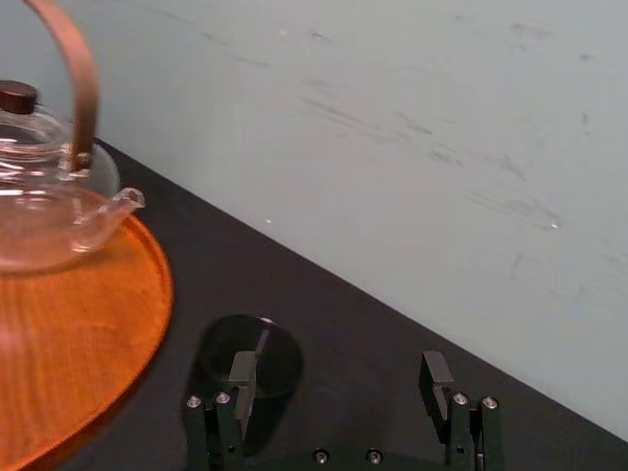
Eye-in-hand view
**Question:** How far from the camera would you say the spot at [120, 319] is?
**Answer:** The depth is 307 millimeters.

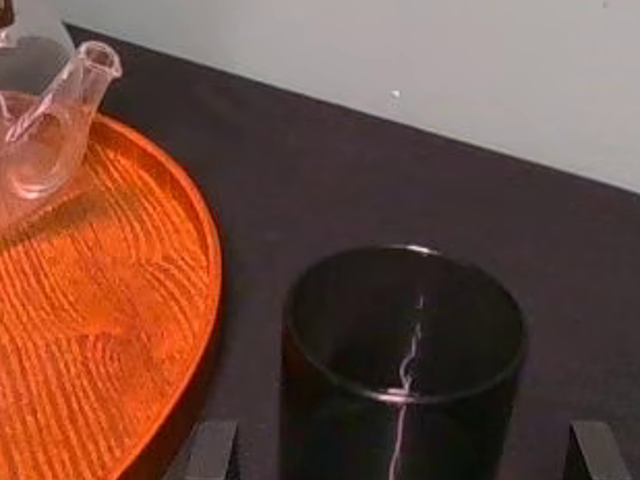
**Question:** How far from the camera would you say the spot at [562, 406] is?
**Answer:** The depth is 274 millimeters.

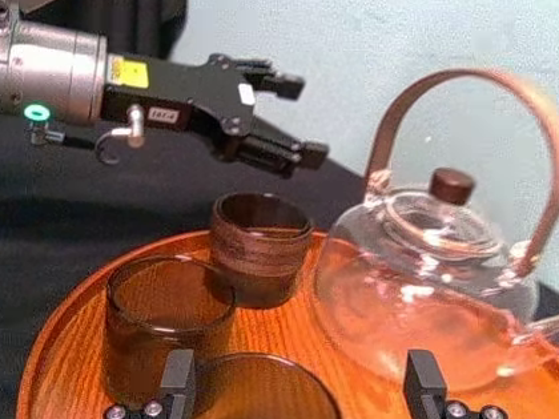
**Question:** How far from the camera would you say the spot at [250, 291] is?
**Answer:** The depth is 364 millimeters.

